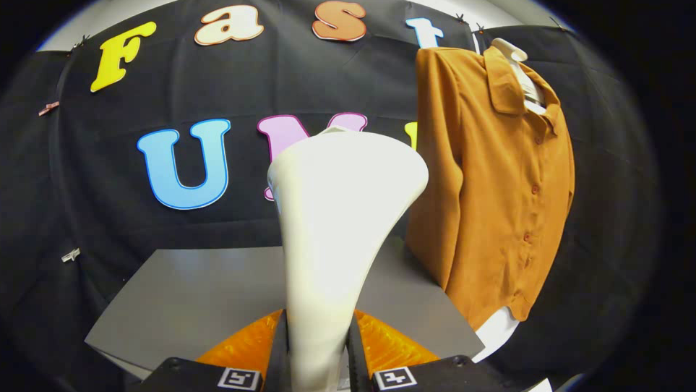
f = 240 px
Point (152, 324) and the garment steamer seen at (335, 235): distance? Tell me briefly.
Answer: Roughly 30.7 centimeters in a straight line.
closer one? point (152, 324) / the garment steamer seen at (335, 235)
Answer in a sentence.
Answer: That would be the garment steamer seen at (335, 235).
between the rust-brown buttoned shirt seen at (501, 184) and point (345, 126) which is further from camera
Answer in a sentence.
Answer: It's point (345, 126).
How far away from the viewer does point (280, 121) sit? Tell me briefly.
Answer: Close to 69.7 centimeters.
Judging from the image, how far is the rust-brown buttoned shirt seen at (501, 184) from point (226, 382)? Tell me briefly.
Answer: Somewhere around 38.5 centimeters.
